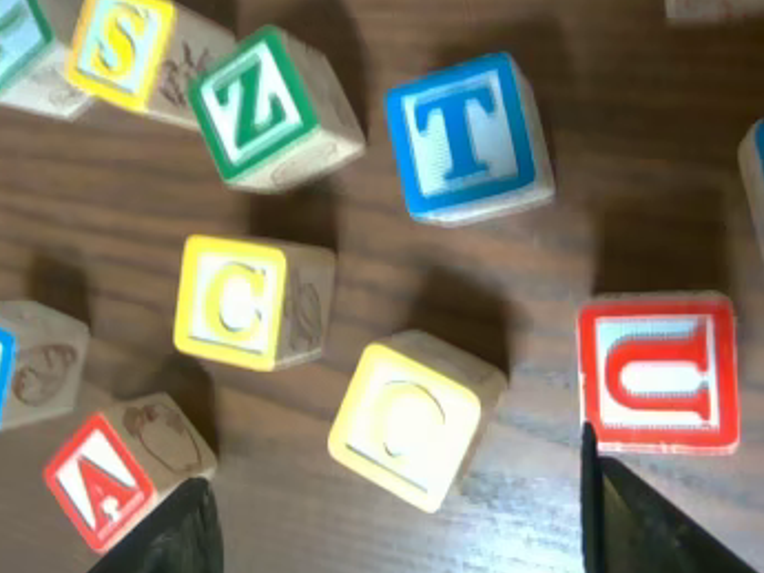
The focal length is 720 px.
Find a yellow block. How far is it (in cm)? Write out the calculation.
Location: (231, 271)
Edge pixels: (223, 361), (238, 241)
Size in the image = √((238 - 223)² + (361 - 241)²) = 121 px
True size ≈ 3.1 cm
Distance = focal length × true size / size in the image = 720 × 3.1 / 121 = 18.4 cm
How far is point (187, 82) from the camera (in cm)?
20.0
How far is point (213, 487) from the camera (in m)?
0.219
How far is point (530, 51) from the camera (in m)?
0.183
